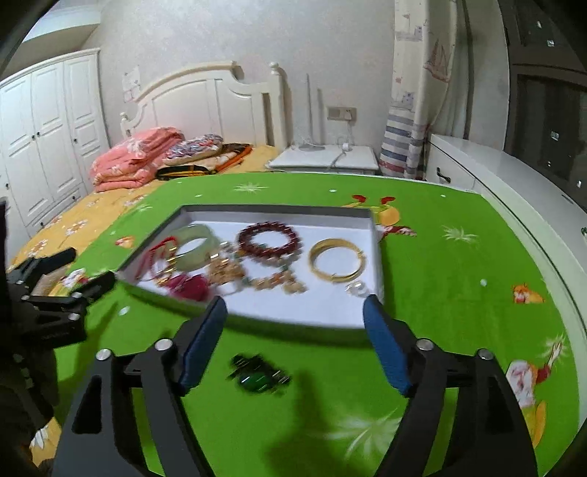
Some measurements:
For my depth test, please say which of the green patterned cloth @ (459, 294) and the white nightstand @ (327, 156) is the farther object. white nightstand
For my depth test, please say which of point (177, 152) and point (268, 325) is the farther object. point (177, 152)
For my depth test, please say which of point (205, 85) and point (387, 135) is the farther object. point (205, 85)
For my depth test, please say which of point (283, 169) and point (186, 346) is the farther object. point (283, 169)
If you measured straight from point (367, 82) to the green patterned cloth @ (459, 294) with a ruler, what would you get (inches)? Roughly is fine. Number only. 51
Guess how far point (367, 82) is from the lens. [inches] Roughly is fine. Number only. 40
